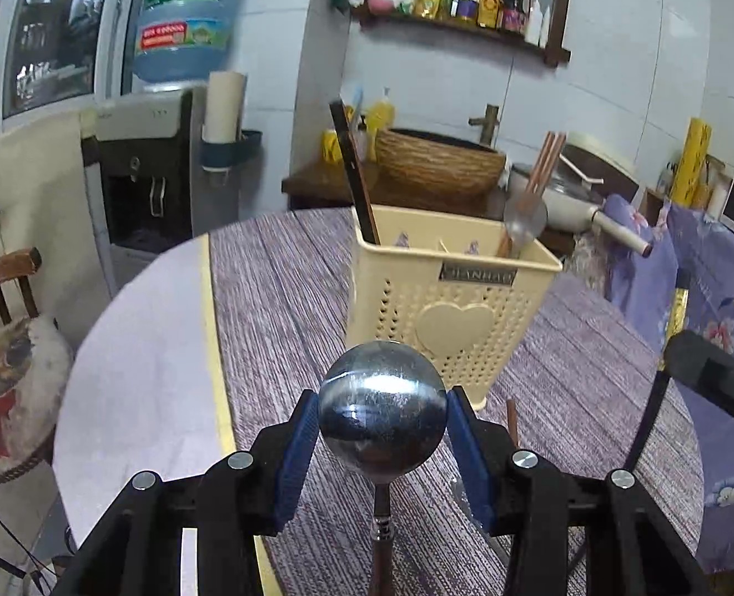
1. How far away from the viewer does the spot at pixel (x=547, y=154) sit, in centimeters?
That's 25 cm.
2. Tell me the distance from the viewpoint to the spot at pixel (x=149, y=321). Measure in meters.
Around 0.33 m.
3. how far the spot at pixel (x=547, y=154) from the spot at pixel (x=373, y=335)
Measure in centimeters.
About 21 cm.
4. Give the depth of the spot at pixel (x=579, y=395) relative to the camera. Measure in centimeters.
I'd estimate 32 cm.
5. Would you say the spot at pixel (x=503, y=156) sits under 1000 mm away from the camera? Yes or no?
yes
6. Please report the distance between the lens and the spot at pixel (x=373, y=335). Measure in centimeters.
Approximately 23 cm.
